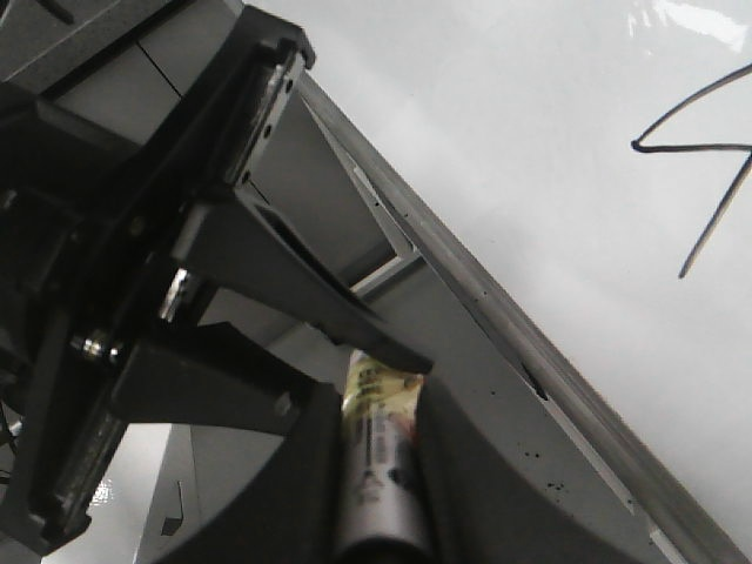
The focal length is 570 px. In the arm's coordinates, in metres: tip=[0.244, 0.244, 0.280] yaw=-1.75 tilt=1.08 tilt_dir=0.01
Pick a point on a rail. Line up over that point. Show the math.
Rail: at (470, 294)
Spot straight below the gripper: (384, 426)
Offset right in the image ≈ 0.000 m
Offset up in the image ≈ 0.144 m
Image right, in the arm's axes = (cos(yaw), sin(yaw)) = (cos(-1.75), sin(-1.75)) = (-0.178, -0.984)
Image up, in the arm's axes = (-sin(yaw), cos(yaw)) = (0.984, -0.178)
Move = offset right × image right + offset up × image up = 0.000 × (-0.178, -0.984) + 0.144 × (0.984, -0.178) = (0.142, -0.026) m
Goal = tip + move = (0.244, 0.244) + (0.142, -0.026) = (0.386, 0.218) m
Length of the move = √(0.142² + (-0.026)²) = 0.144 m
Already lined up (within 0.02 m)? 0.144 ≥ 0.02, so no
